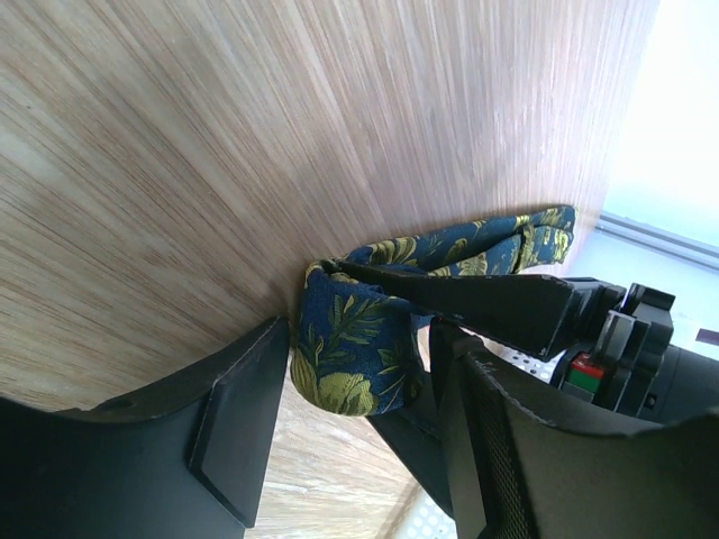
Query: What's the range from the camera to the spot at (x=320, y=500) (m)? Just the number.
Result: 0.250
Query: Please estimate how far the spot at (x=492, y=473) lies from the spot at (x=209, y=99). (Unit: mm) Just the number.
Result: 96
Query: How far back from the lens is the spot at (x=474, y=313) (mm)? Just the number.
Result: 132
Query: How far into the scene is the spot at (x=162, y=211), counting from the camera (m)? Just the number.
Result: 0.099
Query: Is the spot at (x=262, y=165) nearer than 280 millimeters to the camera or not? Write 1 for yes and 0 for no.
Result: 1
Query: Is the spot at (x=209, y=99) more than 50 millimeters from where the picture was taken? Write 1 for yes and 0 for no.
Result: 1
